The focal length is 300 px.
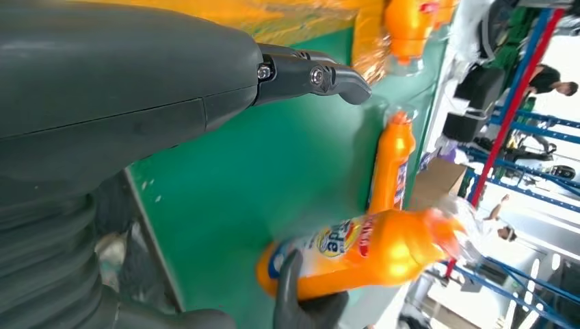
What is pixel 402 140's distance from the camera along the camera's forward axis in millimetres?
547
